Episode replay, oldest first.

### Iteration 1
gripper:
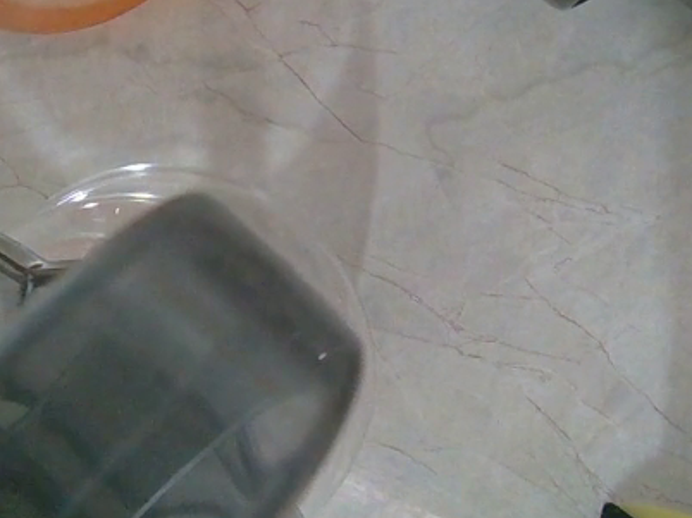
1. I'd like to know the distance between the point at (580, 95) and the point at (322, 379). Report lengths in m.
0.101

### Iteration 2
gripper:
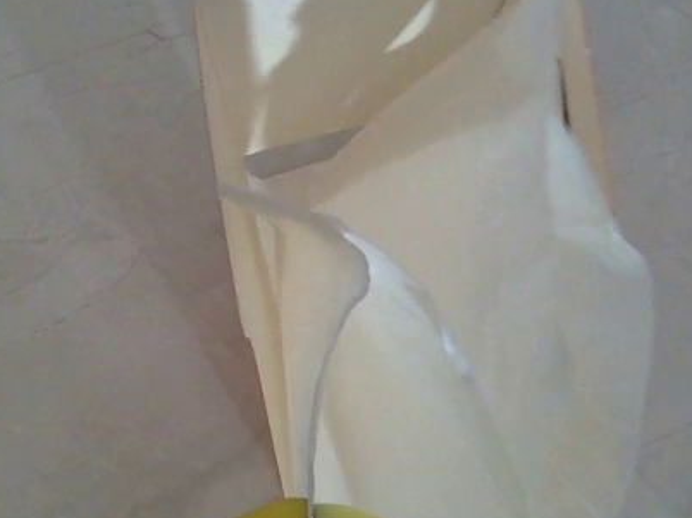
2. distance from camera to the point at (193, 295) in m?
0.190
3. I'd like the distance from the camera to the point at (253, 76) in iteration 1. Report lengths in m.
0.180

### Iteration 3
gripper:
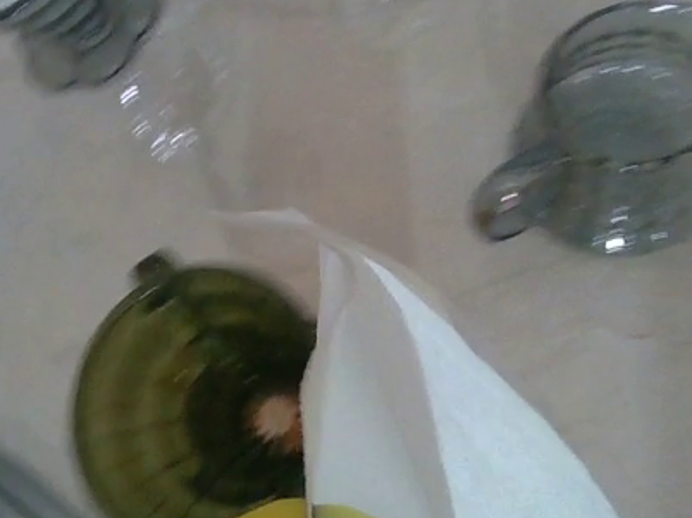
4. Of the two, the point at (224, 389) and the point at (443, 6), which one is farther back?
point at (443, 6)
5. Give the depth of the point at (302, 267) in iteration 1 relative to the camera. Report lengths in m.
0.187
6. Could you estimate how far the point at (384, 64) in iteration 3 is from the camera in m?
0.437

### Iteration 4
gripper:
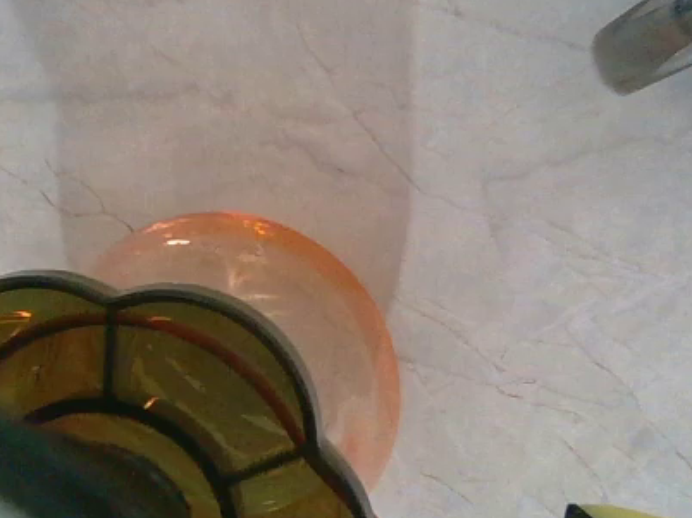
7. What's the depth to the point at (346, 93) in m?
0.198
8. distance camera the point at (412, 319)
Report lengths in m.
0.204
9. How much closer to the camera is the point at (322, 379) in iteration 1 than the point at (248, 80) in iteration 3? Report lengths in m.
0.276
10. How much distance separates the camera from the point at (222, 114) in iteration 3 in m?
0.462
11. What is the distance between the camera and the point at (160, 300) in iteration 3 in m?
0.257
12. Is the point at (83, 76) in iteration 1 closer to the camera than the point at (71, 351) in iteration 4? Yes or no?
No.
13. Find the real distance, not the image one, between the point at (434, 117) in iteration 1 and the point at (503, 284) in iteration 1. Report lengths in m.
0.048
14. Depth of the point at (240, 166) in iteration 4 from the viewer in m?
0.202
